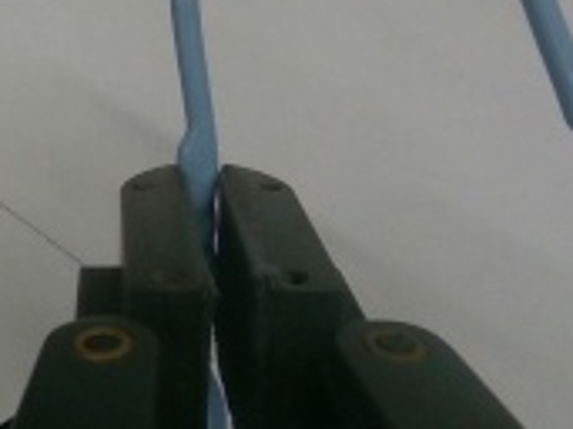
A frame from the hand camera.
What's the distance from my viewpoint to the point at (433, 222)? 7 inches
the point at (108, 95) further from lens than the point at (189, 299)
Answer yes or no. yes
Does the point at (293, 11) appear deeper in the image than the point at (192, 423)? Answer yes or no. yes
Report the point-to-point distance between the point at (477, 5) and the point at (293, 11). 2 inches
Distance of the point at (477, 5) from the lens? 8 inches
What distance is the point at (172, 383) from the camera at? 3 inches
